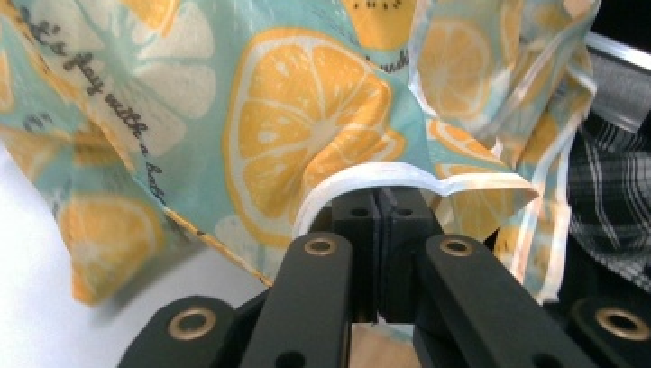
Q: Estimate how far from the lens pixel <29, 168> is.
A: About 172 mm
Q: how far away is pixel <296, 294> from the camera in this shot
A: About 64 mm
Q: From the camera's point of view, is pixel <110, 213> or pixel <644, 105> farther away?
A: Pixel <644, 105>
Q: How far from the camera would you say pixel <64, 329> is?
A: About 151 mm
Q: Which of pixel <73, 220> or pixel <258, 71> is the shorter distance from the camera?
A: Pixel <258, 71>
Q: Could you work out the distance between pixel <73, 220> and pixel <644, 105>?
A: About 1510 mm
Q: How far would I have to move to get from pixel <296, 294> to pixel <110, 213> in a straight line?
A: About 121 mm
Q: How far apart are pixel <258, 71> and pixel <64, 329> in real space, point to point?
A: About 124 mm
